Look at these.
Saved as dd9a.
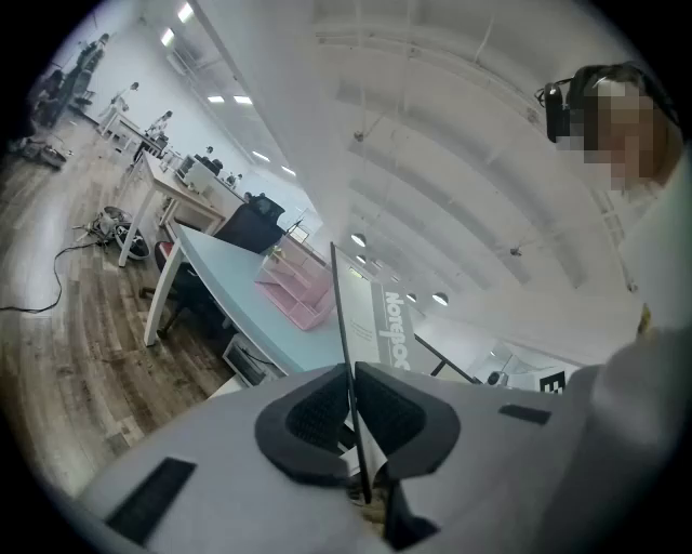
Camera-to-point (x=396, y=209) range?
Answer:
4.32 m.
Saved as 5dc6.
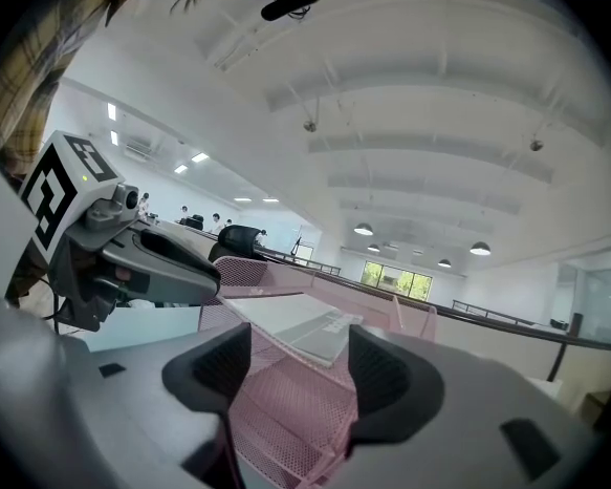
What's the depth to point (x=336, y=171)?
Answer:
3.98 m.
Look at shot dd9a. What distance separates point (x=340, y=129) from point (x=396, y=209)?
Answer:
2.50 m.
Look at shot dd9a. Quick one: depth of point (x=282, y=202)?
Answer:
5.24 m.
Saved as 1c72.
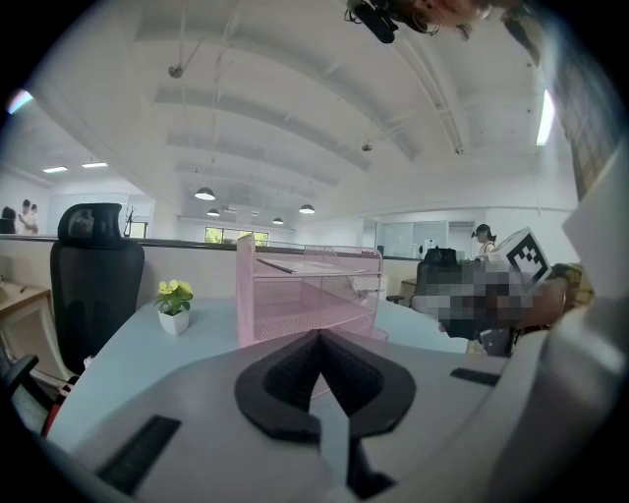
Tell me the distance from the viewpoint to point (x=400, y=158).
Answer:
3.02 m.
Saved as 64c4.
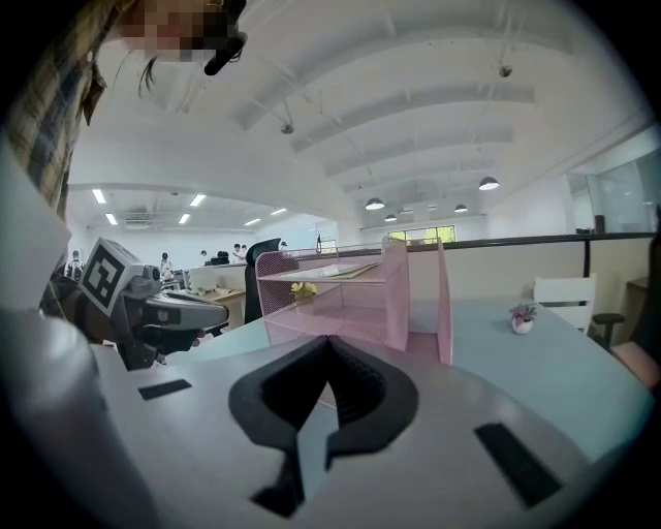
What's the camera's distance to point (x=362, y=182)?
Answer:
4.62 m.
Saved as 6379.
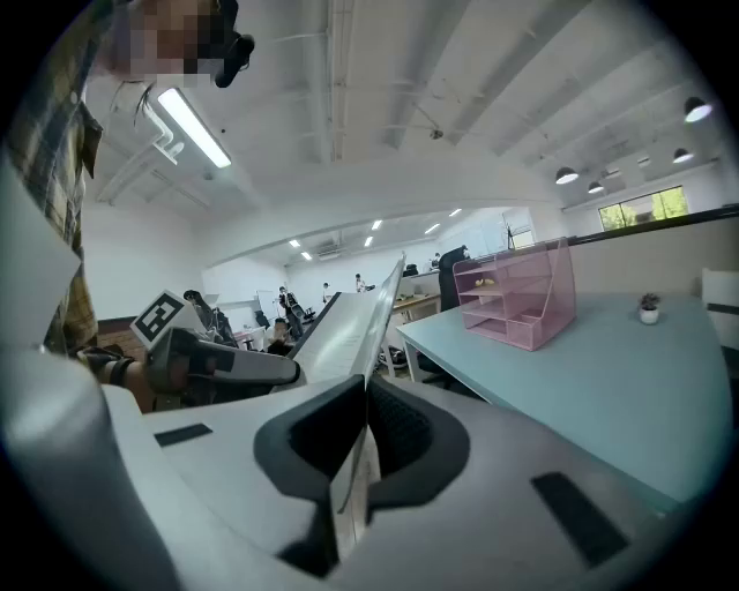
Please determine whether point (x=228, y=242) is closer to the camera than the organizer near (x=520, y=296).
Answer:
No.
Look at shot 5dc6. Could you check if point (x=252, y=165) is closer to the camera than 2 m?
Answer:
No.
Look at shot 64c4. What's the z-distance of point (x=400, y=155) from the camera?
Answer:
3.36 m.
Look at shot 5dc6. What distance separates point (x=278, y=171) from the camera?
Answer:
3.20 m.
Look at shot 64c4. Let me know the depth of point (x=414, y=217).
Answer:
5.49 m.
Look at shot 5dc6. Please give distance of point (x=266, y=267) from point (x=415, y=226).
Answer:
5.59 m.
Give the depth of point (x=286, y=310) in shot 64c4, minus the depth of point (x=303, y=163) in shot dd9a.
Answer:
-2.75 m.
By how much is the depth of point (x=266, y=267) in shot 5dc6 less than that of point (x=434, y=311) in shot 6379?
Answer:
1.58 m.
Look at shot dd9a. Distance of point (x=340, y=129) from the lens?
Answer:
2.80 m.
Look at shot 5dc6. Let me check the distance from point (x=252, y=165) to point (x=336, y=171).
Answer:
2.29 m.
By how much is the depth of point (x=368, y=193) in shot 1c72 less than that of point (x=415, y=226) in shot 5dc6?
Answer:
0.63 m.
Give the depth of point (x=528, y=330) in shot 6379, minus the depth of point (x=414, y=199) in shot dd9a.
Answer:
-3.20 m.
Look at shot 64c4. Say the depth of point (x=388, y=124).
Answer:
2.57 m.
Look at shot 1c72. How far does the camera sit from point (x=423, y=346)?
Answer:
0.35 m.
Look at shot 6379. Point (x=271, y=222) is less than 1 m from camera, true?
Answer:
No.
